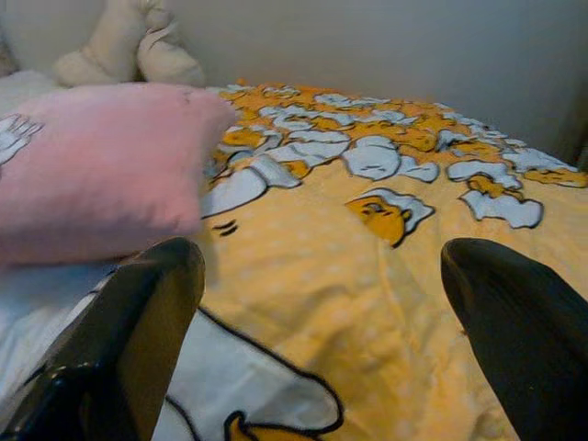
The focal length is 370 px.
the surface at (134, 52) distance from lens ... 1207 mm.
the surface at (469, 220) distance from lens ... 511 mm.
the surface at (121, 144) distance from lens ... 342 mm.
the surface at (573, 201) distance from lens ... 588 mm.
